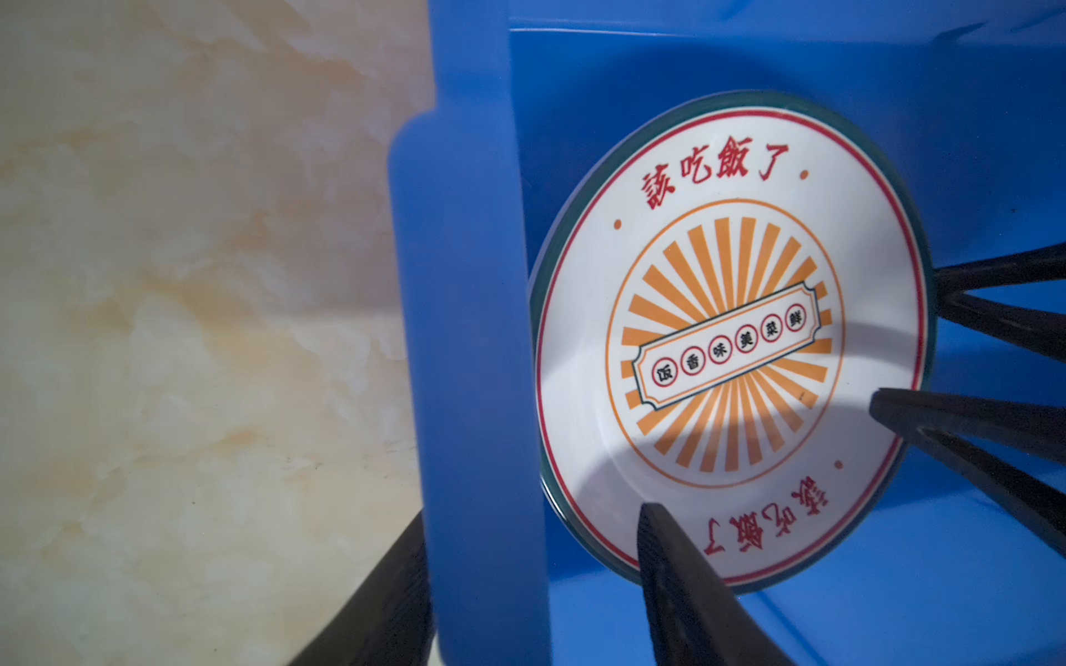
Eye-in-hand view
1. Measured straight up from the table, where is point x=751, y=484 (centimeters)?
2.1cm.
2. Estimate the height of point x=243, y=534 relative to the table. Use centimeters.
0.0cm.
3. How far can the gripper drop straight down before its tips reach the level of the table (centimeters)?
6.9cm.
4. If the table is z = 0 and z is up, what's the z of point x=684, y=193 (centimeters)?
2.4cm.
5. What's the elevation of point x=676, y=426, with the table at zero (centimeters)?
1.9cm.
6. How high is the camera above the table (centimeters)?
15.6cm.
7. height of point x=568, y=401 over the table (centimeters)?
2.5cm.
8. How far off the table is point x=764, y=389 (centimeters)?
2.0cm.
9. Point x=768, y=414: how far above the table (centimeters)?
1.9cm.
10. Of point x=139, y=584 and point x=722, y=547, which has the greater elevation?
Point x=722, y=547.
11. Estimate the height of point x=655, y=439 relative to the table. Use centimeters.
2.0cm.
